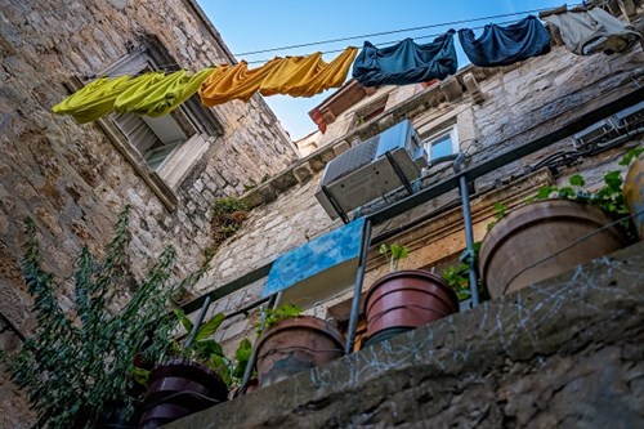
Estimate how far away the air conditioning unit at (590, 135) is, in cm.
422.7
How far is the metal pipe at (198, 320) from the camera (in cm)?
310.2
